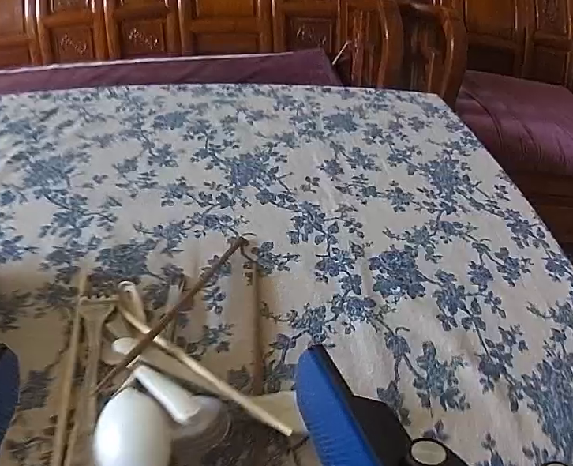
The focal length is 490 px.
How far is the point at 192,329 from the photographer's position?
0.334 m

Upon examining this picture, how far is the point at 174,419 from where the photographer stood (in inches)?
9.19

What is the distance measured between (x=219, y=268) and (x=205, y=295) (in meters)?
0.032

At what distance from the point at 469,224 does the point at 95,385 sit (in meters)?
0.373

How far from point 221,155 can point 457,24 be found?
0.562 metres

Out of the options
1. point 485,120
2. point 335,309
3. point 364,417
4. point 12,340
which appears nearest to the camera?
point 364,417

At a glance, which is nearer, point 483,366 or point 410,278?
point 483,366

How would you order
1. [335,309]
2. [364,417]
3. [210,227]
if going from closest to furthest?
1. [364,417]
2. [335,309]
3. [210,227]

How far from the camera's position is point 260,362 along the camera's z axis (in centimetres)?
31.5

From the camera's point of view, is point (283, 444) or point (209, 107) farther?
point (209, 107)

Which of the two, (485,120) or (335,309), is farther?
(485,120)

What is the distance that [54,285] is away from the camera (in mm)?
356

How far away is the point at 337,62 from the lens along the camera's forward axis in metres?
1.222

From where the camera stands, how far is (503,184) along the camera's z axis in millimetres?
545

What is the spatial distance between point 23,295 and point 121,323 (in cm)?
9.2

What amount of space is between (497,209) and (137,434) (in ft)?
1.409

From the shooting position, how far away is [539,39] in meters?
1.319

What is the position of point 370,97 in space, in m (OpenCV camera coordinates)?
(0.141, -0.211, 0.750)

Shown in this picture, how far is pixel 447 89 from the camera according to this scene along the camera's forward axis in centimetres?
86.7

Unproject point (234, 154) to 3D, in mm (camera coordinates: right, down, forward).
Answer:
(-59, -91, 557)

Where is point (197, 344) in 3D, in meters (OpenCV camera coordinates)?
(-0.059, 0.077, 0.324)

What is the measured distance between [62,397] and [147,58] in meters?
1.213

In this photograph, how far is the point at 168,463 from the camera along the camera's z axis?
0.725 feet
